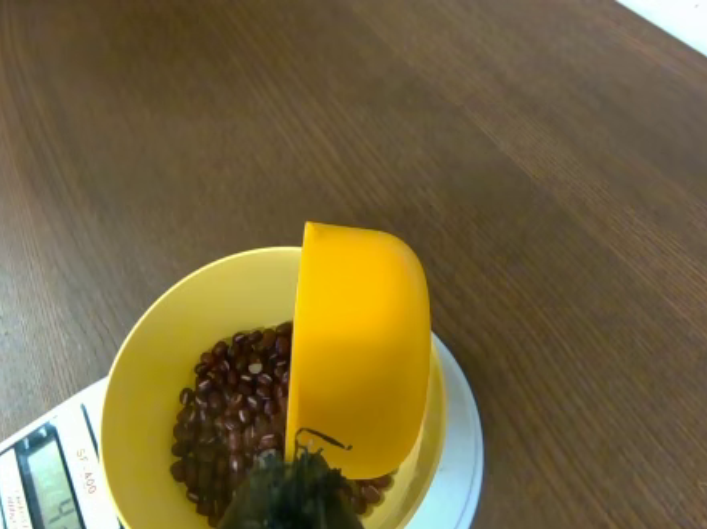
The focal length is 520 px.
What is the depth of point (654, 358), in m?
0.24
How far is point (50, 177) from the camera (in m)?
0.37
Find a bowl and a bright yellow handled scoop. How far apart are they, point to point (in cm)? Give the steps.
Bowl: at (231, 297), depth ≈ 21.7 cm
Bright yellow handled scoop: at (359, 350), depth ≈ 11.8 cm
Offset across the image ≈ 4.3 cm
Depth offset = 21.7 - 11.8 = 9.9 cm
Total distance = sqrt(offset across the image^2 + depth offset^2) = sqrt(4.3^2 + 9.9^2) = 10.8 cm
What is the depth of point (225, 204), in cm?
33.2
